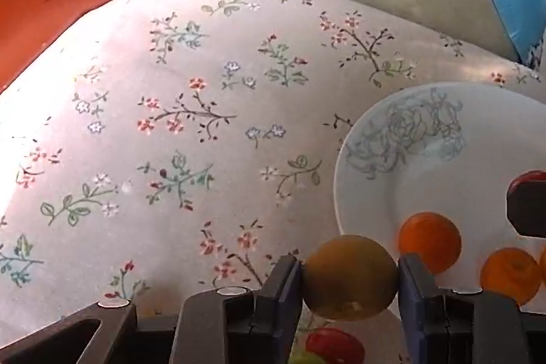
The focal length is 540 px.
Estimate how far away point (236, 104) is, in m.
0.334
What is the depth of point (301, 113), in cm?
33.9
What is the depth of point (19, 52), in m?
0.308
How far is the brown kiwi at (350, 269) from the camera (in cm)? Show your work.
Physical size ≈ 2.4 cm
Opposite edges: (350, 235), (350, 322)
Apparent size = 322 - 235 = 87 px
Distance from the camera = focal length * physical size / apparent size = 540 * 2.4 / 87 = 14.9 cm
